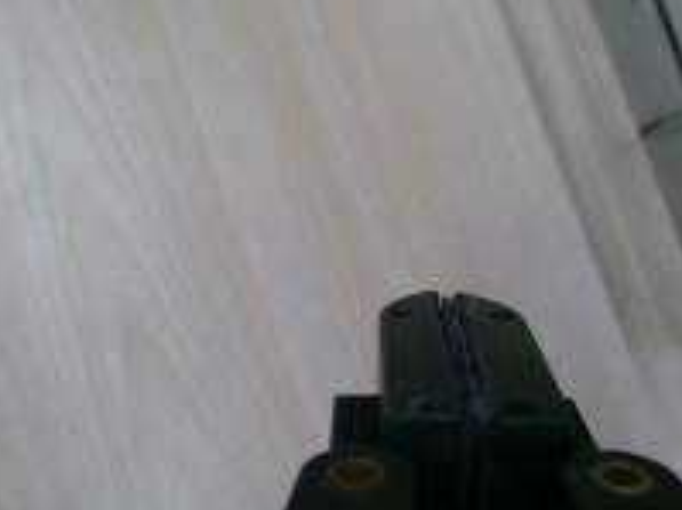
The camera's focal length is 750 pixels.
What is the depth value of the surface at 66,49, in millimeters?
210 mm
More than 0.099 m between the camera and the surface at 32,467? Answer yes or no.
yes
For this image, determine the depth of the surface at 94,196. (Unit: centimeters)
20.7 cm
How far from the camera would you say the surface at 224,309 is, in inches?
8.0 in
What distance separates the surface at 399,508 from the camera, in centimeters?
6.5 cm
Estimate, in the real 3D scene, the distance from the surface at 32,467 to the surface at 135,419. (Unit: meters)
0.031 m
